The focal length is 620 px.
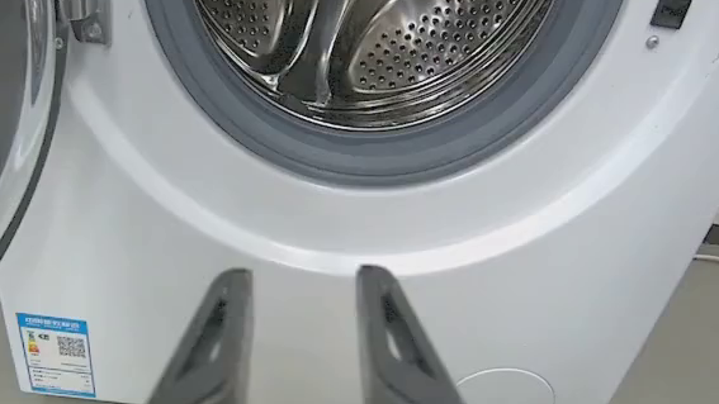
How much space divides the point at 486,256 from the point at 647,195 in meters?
0.13

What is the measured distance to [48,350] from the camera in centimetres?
58.0

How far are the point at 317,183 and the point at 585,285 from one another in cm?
25.1

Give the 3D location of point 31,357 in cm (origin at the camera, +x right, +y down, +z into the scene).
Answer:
(-32.8, 15.6, 58.6)

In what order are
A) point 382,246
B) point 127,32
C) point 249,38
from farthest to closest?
point 249,38
point 382,246
point 127,32

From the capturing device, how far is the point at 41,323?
0.56 meters

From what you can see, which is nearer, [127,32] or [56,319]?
[127,32]

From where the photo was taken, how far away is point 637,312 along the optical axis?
0.56 metres

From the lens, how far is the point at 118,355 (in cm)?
58.5

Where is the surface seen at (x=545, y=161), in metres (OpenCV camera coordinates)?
(0.148, -0.031, 0.509)

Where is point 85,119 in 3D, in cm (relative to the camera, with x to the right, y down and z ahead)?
(-21.0, -6.3, 46.7)

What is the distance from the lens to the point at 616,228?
1.705 feet

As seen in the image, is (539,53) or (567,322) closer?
(539,53)

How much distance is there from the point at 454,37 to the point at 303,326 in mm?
452

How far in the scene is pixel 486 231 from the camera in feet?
1.76

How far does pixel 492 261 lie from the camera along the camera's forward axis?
53.4cm

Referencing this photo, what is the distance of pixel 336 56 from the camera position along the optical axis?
84.1cm

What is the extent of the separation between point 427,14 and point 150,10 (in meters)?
0.45

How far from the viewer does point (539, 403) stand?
24.72 inches

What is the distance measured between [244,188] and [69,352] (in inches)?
10.09

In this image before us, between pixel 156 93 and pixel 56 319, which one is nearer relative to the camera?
pixel 156 93

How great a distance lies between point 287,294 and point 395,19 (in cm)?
43.0

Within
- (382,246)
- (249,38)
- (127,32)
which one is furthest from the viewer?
(249,38)
